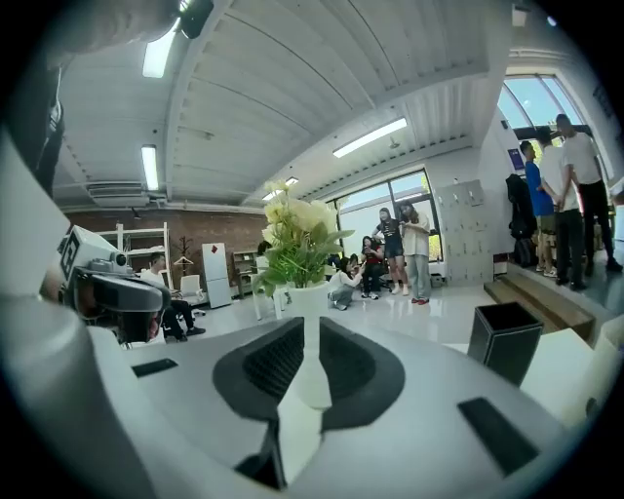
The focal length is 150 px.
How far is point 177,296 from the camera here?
8.068 feet

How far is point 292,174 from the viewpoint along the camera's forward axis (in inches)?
131.83

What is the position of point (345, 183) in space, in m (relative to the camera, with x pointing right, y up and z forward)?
(0.945, 1.720, 3.796)

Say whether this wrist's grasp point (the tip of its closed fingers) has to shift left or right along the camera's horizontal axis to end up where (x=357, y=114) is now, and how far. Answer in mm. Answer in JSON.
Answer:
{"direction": "right", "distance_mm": 633}

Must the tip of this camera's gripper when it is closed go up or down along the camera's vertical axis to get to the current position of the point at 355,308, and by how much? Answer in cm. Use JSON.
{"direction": "down", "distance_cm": 95.9}

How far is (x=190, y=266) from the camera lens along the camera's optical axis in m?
3.103

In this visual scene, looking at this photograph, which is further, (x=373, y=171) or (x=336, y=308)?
(x=373, y=171)

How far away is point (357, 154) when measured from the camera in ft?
9.088

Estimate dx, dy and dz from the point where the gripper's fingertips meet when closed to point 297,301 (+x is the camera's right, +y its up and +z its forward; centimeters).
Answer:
(-1.1, -2.1, 8.2)

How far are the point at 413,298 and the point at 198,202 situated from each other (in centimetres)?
534.1

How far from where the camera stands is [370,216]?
12.453ft

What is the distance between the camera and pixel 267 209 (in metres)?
0.227

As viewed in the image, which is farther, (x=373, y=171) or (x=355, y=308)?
(x=373, y=171)

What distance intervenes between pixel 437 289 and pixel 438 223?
59.69 inches

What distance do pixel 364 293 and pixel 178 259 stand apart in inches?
170.39

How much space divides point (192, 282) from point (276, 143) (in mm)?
3261

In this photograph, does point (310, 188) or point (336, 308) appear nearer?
point (336, 308)

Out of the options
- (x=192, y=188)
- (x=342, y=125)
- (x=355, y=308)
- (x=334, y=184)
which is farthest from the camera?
(x=334, y=184)

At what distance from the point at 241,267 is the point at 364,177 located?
4.219m

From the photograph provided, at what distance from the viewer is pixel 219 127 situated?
60.59 inches

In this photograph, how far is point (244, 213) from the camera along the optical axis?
14.324 ft

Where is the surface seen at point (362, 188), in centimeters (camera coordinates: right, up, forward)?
(143.2, 162.5, 385.2)

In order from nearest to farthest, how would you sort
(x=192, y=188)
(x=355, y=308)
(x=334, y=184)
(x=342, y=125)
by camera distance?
1. (x=342, y=125)
2. (x=355, y=308)
3. (x=192, y=188)
4. (x=334, y=184)

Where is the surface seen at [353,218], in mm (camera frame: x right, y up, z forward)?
(1217, 798, 4107)

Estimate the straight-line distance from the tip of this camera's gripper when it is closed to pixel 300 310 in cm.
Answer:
8.8

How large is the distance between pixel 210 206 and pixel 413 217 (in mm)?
4411

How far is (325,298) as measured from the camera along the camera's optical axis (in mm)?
199
